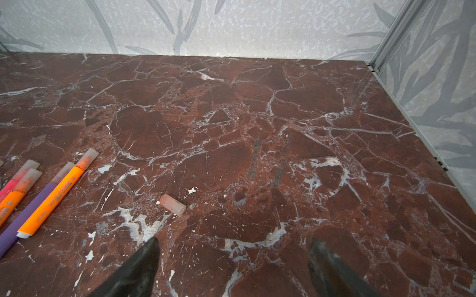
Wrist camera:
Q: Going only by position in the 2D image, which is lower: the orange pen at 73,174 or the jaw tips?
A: The jaw tips.
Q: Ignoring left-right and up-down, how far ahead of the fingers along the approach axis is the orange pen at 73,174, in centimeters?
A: 15.9
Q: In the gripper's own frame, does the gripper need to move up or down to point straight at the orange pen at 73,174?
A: down
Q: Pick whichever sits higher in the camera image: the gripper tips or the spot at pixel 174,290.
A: The gripper tips.
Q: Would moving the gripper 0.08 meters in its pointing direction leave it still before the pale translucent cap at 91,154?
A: Yes.
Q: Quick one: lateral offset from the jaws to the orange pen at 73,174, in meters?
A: 0.246 left
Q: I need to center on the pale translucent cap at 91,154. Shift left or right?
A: left
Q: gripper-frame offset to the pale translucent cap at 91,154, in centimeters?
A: 23.5 left; 4.7 down; 19.3 forward
